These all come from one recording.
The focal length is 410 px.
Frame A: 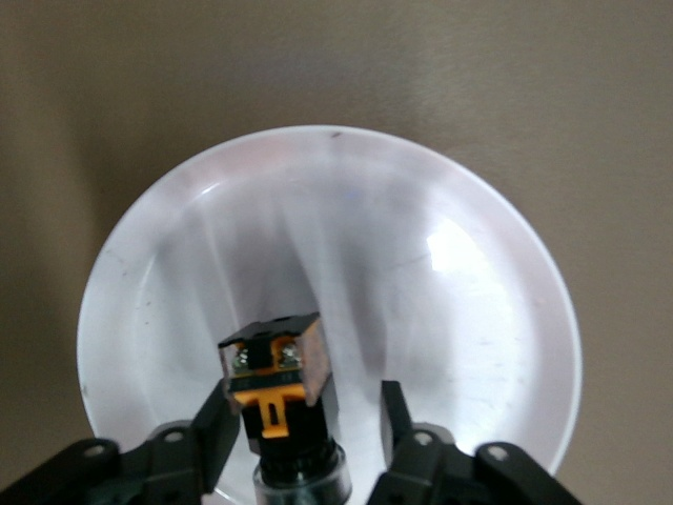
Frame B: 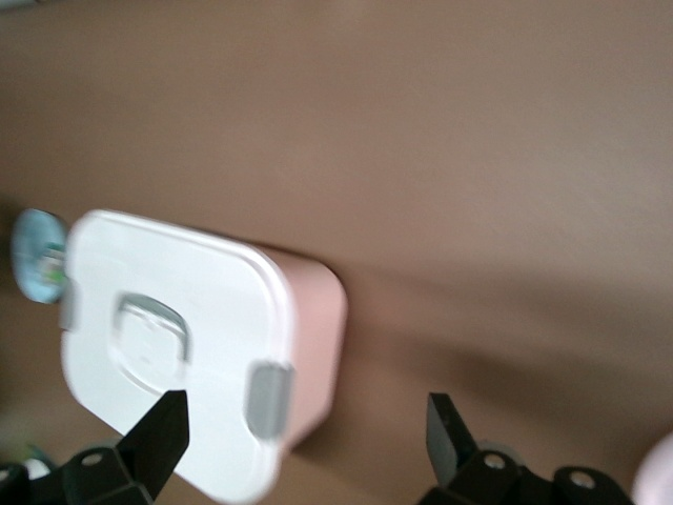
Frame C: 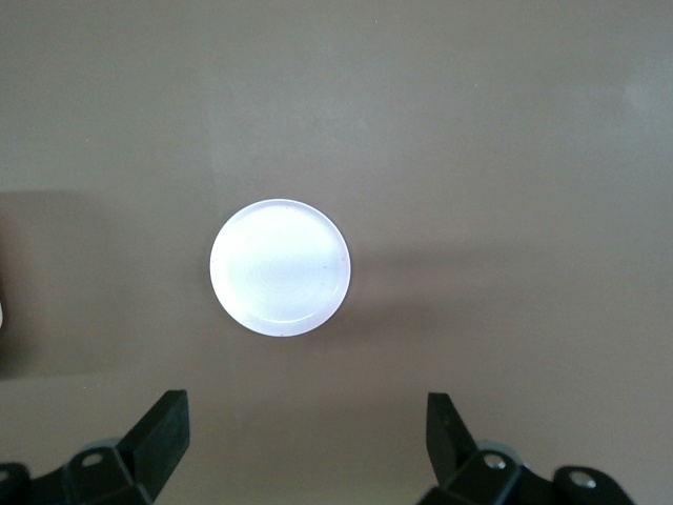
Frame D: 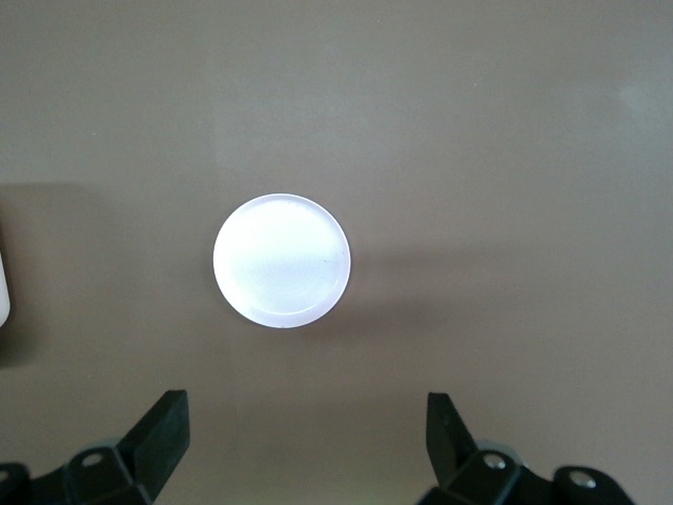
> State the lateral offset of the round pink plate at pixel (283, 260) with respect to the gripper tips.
6.3 cm left
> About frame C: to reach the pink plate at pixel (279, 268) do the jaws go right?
no
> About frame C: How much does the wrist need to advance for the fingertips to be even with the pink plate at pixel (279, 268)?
39.0 cm
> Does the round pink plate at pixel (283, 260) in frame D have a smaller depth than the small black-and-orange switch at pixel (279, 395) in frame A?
no
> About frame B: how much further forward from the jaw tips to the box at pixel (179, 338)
21.8 cm
